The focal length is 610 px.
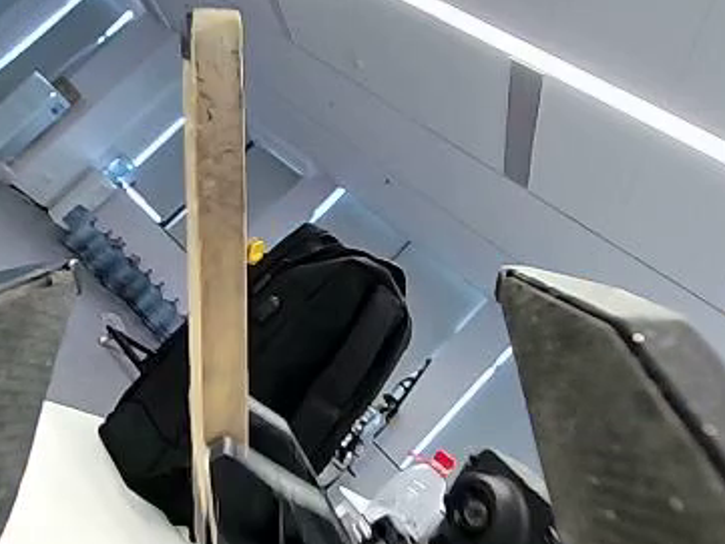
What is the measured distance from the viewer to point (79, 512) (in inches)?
22.60

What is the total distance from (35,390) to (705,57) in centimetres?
242.2

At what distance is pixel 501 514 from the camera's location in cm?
21.6

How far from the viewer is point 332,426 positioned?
2.550 ft

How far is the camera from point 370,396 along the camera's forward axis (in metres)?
0.82

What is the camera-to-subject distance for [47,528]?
509 millimetres

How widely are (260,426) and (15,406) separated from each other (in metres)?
0.12

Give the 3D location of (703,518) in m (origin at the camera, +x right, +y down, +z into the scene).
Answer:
(0.030, 0.022, 0.058)

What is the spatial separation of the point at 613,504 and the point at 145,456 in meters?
0.73

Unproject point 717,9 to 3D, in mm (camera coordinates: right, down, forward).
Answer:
(1070, -800, 1941)

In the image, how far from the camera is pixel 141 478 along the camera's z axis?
70.7cm

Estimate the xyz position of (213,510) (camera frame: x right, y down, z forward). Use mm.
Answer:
(-41, 65, 165)

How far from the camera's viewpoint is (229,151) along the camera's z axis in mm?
128

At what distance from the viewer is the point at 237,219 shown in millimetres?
158

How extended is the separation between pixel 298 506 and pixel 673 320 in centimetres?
12.3

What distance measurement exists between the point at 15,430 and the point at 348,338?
2.326 ft

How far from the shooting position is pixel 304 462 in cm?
20.8
